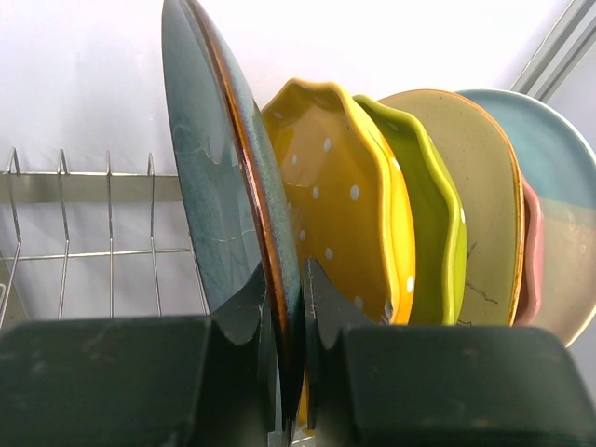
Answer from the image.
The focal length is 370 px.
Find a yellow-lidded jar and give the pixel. not found
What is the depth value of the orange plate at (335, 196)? 18 centimeters
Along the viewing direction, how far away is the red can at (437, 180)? no red can visible
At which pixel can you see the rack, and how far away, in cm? (107, 214), 32 centimeters
